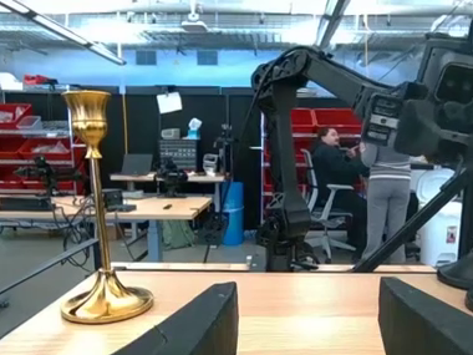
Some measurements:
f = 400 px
in the cam frame, jaws up or down toward the gold holder at pixel (112, 303)
Answer: Down
Identify whether the gold holder at pixel (112, 303) is left or right of the gripper in the image.
Answer: Left
how much further does the gripper need to advance to be level with the gold holder at pixel (112, 303)
[centimeters]
Answer: 16.3 cm
